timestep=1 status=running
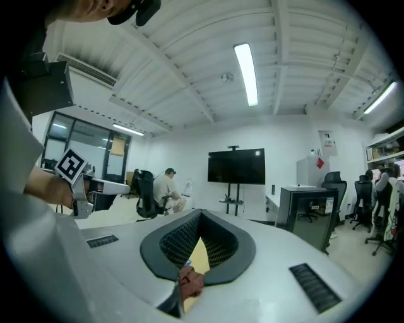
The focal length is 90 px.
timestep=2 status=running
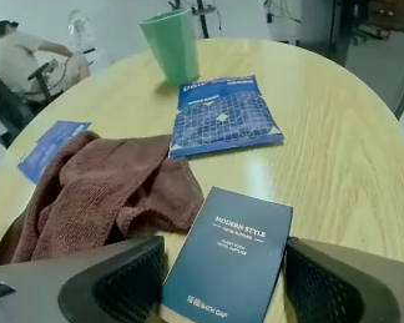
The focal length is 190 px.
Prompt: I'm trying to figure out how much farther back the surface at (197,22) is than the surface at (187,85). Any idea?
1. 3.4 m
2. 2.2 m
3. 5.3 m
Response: 2

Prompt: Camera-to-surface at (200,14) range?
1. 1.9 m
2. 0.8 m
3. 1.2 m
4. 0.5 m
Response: 1

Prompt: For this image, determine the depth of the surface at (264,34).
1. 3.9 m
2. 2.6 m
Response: 2

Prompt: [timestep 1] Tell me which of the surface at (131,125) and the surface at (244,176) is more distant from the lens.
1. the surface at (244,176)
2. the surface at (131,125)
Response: 2

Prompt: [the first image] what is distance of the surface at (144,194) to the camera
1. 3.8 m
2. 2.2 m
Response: 2

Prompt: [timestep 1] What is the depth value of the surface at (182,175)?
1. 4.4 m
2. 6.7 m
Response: 1

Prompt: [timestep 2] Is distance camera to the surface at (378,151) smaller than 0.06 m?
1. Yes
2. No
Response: 2

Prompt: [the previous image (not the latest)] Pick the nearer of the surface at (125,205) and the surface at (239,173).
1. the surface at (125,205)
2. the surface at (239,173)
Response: 2

